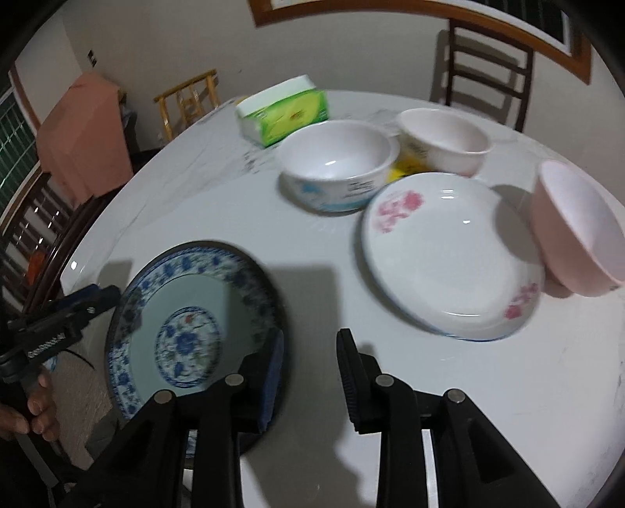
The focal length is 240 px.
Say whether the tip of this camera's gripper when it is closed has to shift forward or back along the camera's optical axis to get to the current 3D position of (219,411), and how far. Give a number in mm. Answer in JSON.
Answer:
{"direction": "back", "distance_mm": 69}

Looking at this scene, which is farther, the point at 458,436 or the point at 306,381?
the point at 306,381

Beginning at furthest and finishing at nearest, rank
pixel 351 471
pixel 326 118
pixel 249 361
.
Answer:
pixel 326 118 > pixel 351 471 > pixel 249 361

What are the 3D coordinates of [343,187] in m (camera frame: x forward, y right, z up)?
(0.180, 0.027, 0.065)

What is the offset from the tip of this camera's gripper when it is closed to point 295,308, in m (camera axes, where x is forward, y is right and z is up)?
(0.061, -0.011, 0.006)

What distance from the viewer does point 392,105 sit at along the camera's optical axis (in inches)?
14.63

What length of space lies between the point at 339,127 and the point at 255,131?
6.39 inches

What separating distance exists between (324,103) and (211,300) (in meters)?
0.350

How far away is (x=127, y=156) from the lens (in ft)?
4.572

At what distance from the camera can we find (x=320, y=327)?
0.179 meters

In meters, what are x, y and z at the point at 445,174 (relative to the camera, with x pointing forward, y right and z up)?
(0.200, 0.139, 0.098)

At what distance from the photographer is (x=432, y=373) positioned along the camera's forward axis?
0.144 meters

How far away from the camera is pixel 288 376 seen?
16.1cm

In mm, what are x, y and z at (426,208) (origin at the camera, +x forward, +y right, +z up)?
(211, 116, 61)

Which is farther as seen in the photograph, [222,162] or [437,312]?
[222,162]

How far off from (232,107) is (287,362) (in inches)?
25.53

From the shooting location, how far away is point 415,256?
0.638 feet

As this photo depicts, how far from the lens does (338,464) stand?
0.123 meters

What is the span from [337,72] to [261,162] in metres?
0.888

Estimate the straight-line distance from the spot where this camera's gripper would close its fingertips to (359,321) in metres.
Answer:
0.060

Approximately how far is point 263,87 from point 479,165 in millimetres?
1230

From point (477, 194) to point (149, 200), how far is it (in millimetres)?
478

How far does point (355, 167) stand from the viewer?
256 mm

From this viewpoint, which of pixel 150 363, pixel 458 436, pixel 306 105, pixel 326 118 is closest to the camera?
pixel 458 436

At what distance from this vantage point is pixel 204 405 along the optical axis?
62 mm

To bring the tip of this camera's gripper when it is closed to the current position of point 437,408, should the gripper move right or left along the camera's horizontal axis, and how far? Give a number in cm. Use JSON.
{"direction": "right", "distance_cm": 4.3}
